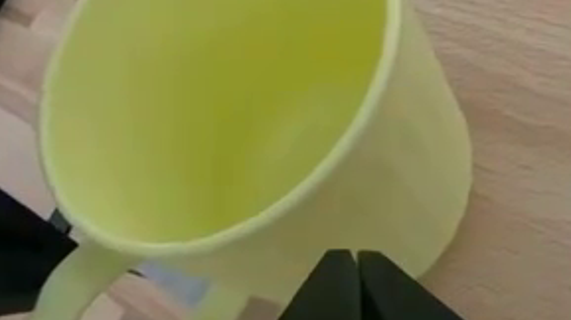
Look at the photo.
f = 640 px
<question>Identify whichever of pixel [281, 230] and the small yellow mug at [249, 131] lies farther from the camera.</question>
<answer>That's the small yellow mug at [249, 131].</answer>
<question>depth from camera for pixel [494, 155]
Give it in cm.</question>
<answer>The camera is 18.9 cm from pixel [494, 155].</answer>
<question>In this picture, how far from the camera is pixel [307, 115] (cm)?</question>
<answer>Depth: 19.5 cm.</answer>
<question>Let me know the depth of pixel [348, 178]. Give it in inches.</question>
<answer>4.5 in or so.</answer>
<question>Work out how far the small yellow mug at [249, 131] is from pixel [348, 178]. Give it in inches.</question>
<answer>It comes to 3.4 in.</answer>
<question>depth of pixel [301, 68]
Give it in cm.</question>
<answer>18.9 cm.</answer>
